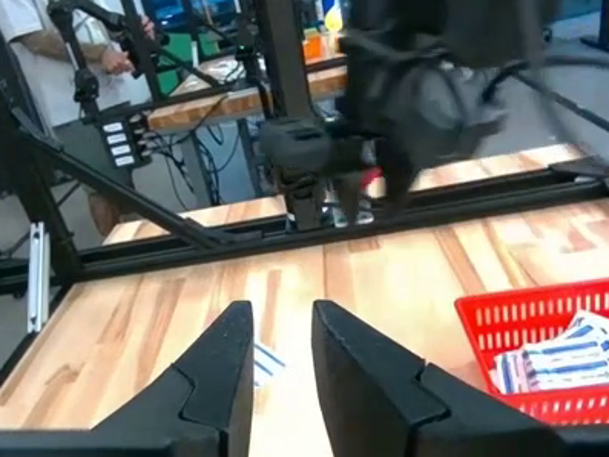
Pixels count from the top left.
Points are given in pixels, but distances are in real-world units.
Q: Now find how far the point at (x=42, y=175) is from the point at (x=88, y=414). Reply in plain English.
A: distance from the point at (x=88, y=414) to the point at (x=42, y=175) is roughly 33.8 cm
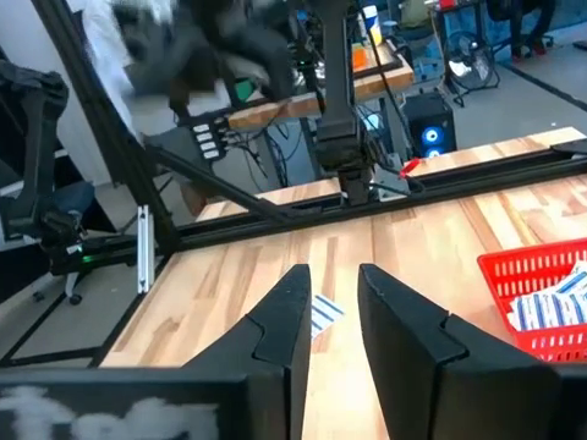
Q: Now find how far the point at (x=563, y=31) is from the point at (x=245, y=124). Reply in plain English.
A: distance from the point at (x=245, y=124) to the point at (x=563, y=31) is roughly 447.5 cm
